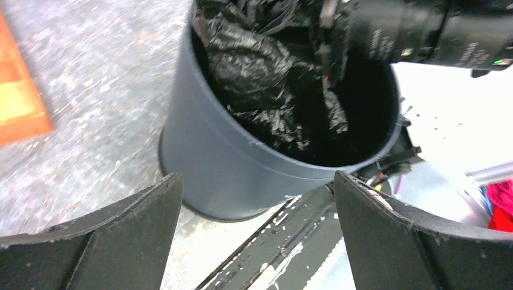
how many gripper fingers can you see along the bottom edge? two
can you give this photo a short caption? robot gripper beside an open bin on a speckled floor
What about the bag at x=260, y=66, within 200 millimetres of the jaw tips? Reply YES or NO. YES.
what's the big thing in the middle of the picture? a dark grey bin
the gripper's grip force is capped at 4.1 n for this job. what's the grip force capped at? it's capped at 4.1 n.
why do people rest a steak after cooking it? resting helps the meat hold on to its juices when it's cut.
